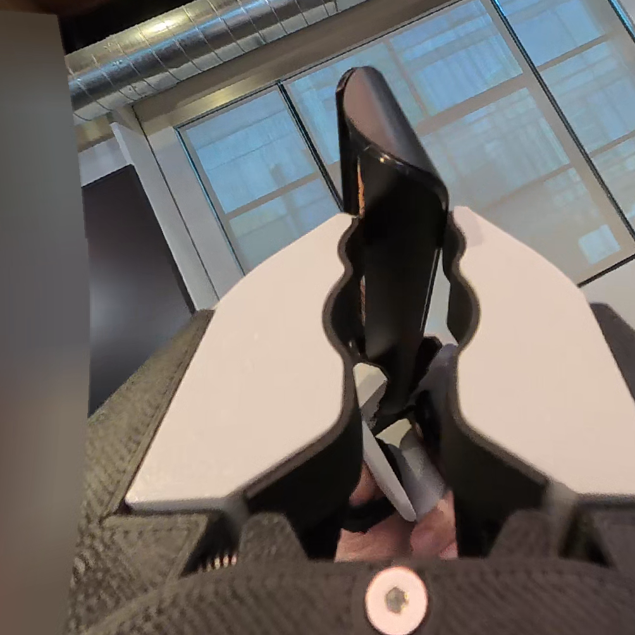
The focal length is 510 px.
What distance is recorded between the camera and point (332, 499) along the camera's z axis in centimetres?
8.1

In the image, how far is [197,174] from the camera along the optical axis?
3.29 metres

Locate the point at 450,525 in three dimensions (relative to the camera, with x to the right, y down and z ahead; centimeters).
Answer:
(6.5, 9.5, 24.6)

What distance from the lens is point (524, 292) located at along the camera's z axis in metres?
0.09

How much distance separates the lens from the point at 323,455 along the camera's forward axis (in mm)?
74

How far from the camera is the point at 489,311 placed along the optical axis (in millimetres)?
90

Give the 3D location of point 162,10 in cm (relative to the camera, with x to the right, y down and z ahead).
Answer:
(-88.4, -181.5, 295.6)

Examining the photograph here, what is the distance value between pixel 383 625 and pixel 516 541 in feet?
0.06

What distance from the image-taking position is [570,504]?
6.3 centimetres

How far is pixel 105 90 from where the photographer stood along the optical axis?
8.485 ft

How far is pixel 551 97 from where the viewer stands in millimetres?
2950

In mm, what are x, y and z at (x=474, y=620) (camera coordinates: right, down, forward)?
(16, 28, 51)

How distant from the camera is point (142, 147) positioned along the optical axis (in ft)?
10.14
